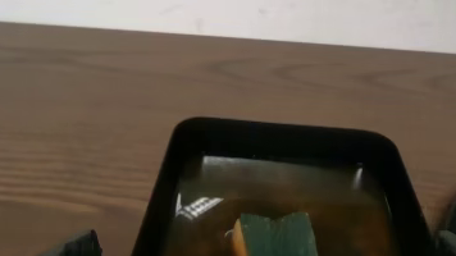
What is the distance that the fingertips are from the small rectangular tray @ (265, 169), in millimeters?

272

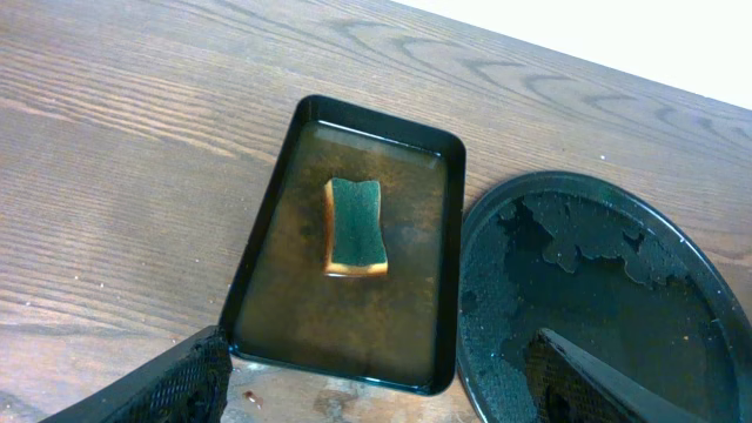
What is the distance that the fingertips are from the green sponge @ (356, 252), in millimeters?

244

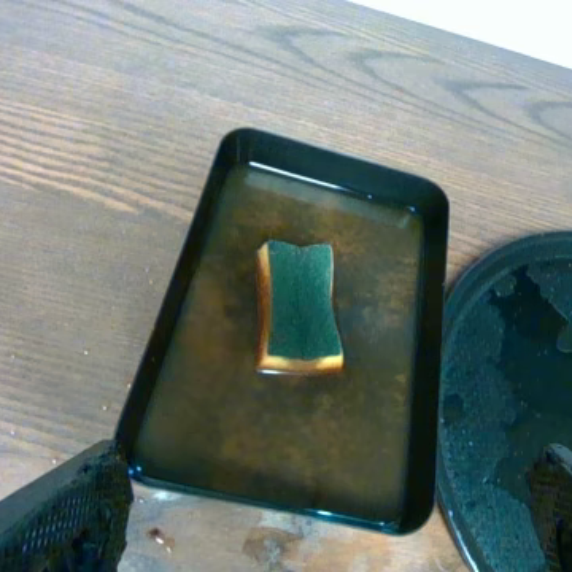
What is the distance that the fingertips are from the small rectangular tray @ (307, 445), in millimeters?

252

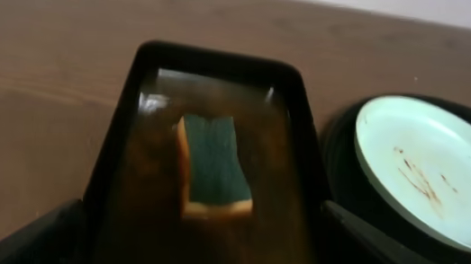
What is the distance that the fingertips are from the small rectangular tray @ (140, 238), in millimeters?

148

